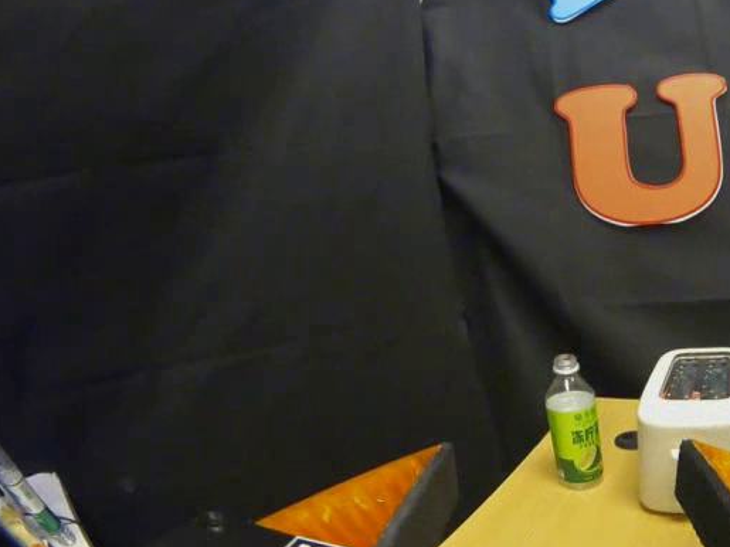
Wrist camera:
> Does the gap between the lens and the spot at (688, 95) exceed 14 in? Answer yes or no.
Yes.
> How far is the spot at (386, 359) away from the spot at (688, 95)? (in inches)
Estimated: 28.6 in.
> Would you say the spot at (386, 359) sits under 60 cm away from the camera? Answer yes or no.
No.
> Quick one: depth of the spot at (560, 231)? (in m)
Somewhere near 0.715 m.
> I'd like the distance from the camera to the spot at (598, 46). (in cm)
The spot at (598, 46) sits about 63.4 cm away.
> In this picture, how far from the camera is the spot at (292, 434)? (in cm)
71.2 cm.
